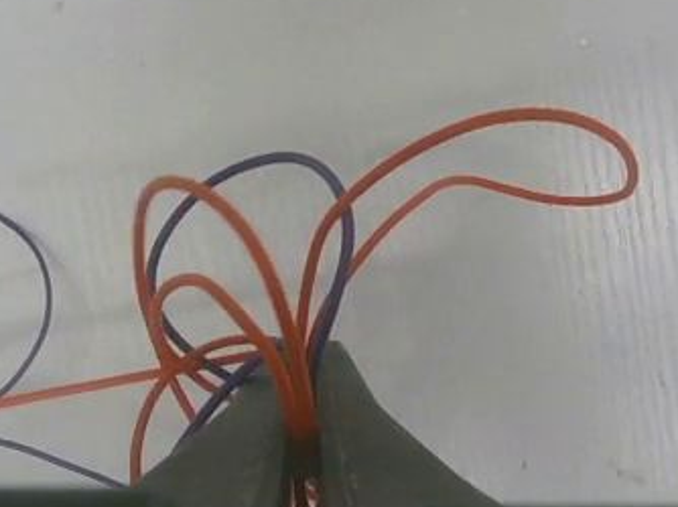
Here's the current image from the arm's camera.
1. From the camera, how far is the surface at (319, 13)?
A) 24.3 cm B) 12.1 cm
A
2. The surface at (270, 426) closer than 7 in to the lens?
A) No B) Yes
B
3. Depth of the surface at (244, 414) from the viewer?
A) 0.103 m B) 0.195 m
A
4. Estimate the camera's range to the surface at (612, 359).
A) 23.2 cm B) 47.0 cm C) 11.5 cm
A
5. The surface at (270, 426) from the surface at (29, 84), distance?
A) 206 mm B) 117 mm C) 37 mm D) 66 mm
A
